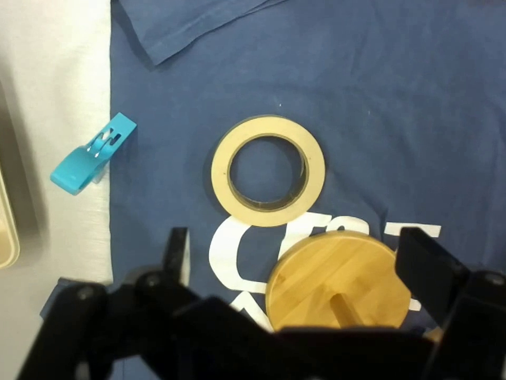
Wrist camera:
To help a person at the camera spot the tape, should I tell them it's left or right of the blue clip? right
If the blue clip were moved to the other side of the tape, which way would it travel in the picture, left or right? right
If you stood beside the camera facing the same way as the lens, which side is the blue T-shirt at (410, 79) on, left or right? right
